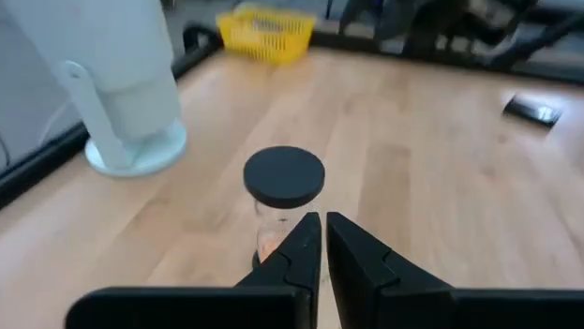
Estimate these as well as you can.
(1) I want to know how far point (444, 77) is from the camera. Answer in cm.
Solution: About 52.7 cm.
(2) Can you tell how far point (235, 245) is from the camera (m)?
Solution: About 0.246 m.
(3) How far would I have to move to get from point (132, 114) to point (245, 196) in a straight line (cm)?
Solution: About 12.4 cm.
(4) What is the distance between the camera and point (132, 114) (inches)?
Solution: About 10.6 in.
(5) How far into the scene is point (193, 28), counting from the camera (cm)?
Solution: About 57.3 cm.
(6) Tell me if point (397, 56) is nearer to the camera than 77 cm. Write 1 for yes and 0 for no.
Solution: 1
